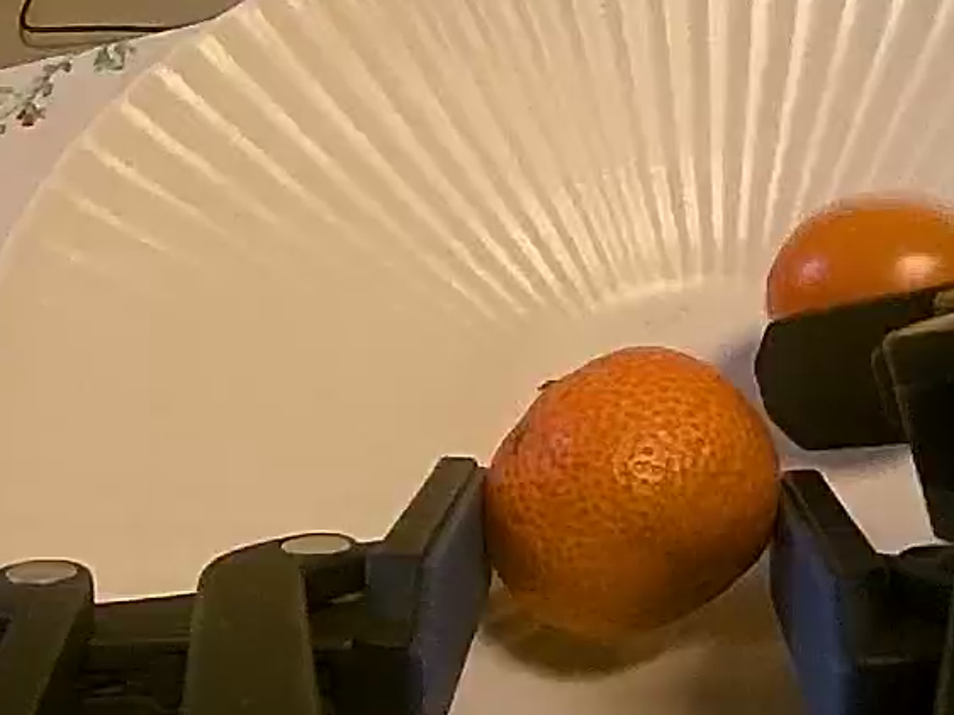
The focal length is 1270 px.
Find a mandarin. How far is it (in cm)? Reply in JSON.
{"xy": [634, 513], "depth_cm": 13.4}
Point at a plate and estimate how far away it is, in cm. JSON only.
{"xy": [362, 131], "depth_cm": 20.7}
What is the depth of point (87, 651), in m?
0.086
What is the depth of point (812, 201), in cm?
21.6
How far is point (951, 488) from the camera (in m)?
0.099
